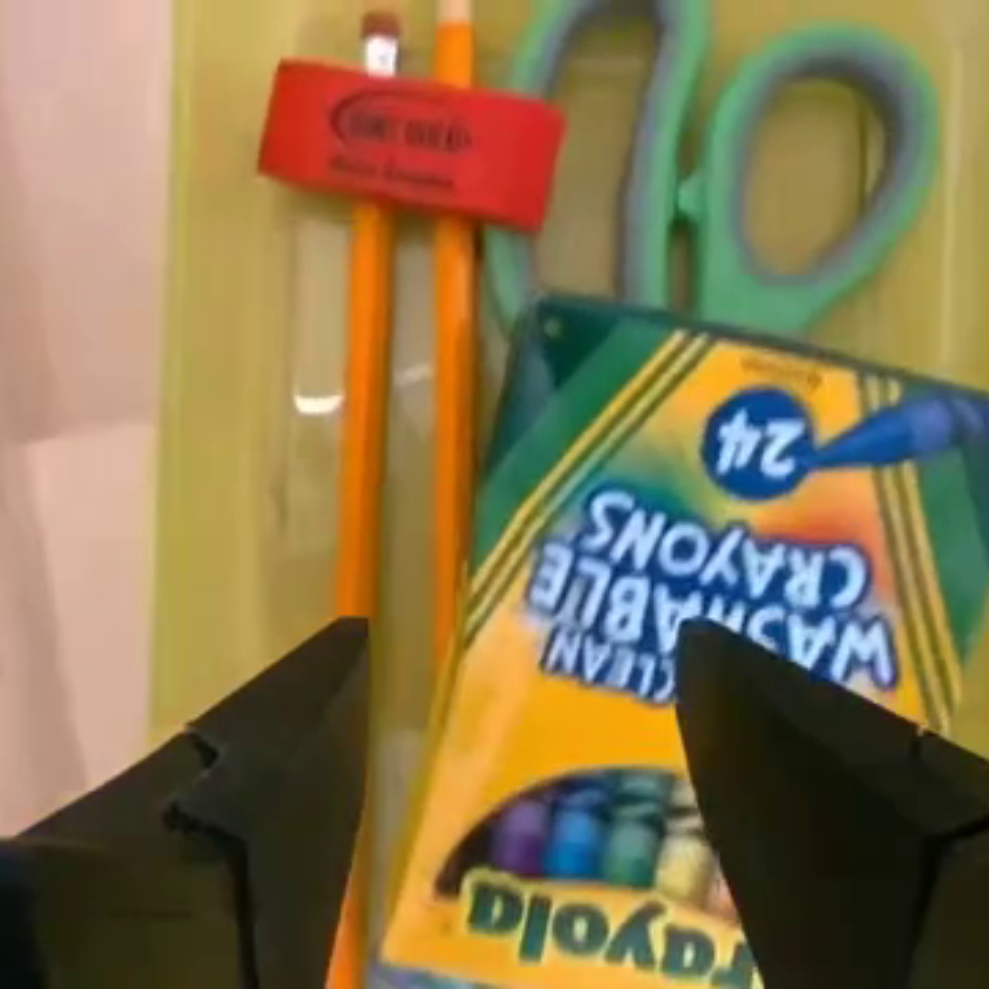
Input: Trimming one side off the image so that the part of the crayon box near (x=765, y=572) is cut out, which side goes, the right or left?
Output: right
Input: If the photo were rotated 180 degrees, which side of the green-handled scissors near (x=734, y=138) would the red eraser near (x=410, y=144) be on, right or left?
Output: right
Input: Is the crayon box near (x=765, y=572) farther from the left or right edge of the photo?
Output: left
